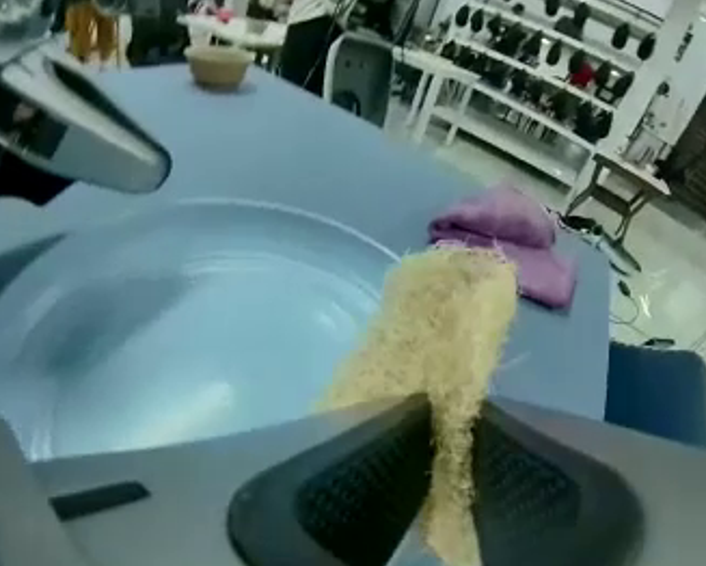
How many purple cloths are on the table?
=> One
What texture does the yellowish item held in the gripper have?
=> Rough and fibrous
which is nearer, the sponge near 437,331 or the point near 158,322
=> the sponge
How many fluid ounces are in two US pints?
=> 32 fluid ounces
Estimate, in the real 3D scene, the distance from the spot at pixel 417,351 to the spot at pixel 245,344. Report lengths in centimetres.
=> 10.8 centimeters
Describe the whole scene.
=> A gripper with dark fingertips is holding a pale yellow, fibrous piece of material over a blue table. A large clear basin or dish and a folded cloth are on the table, with a small bowl farther back. In the background are white shelves holding many dark items, in a busy room with a light, shiny floor.
